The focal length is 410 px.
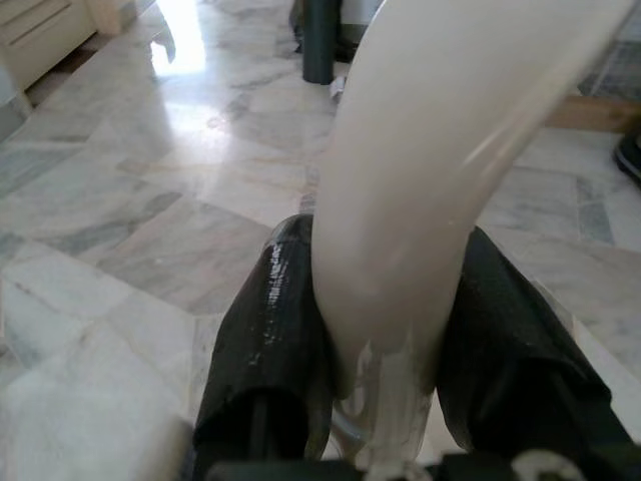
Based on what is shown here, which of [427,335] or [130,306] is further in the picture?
[130,306]

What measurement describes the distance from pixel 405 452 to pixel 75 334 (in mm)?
941

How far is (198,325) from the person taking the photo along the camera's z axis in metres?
0.853

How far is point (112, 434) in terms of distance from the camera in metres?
0.721

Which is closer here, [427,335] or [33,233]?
[427,335]

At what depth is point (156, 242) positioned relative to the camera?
3.268ft

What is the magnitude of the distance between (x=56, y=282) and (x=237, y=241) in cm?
41.5

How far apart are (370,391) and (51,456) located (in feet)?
2.829

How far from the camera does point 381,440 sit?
76 mm

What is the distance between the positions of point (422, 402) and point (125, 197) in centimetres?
117.4

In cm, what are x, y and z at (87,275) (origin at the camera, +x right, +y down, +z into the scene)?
(-53.9, 9.3, 92.9)

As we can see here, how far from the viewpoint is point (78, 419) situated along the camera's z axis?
0.739 meters

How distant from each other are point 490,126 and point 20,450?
922 millimetres

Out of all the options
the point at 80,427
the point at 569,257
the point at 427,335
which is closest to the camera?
the point at 427,335

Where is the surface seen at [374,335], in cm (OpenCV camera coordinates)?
(0.8, 1.6, 6.3)

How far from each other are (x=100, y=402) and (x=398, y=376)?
2.835 ft

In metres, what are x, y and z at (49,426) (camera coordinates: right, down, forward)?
(-0.493, 0.348, 0.733)

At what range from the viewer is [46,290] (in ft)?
2.964

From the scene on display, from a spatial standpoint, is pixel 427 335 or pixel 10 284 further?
pixel 10 284

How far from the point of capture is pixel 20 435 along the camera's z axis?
0.721m

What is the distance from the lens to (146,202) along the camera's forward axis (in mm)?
1088

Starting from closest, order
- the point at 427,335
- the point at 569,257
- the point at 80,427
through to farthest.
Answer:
the point at 427,335, the point at 80,427, the point at 569,257

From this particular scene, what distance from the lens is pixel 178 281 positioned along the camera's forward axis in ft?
3.024
